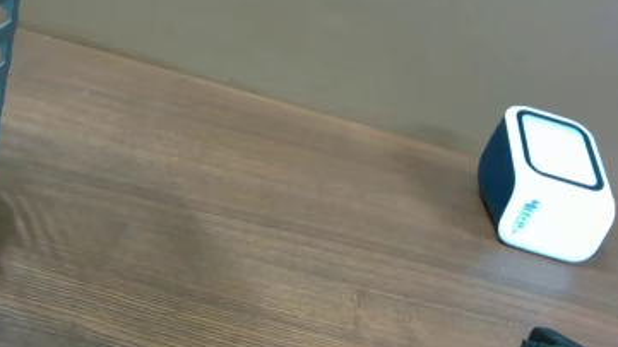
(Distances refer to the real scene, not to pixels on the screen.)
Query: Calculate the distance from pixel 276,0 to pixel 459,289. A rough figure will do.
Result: Best guess: 0.33 metres.
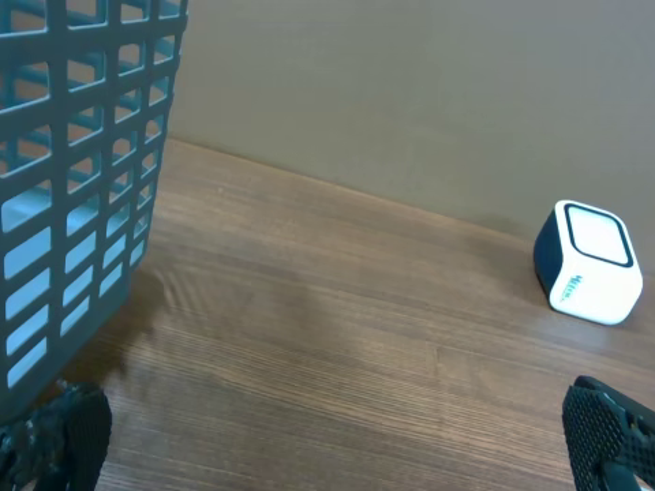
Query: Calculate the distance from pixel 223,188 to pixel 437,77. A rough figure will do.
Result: Best guess: 0.29 metres.
